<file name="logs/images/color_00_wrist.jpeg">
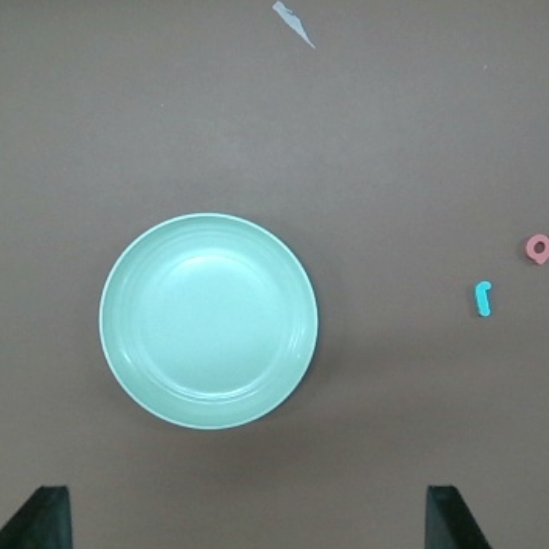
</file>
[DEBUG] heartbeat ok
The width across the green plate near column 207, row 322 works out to 7.8 in.
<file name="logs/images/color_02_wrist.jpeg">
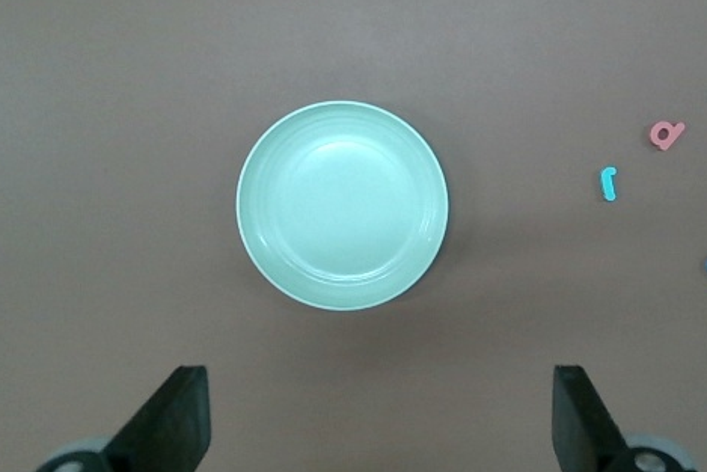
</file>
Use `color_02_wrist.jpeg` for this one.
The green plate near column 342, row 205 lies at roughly 22.2 in from the camera.
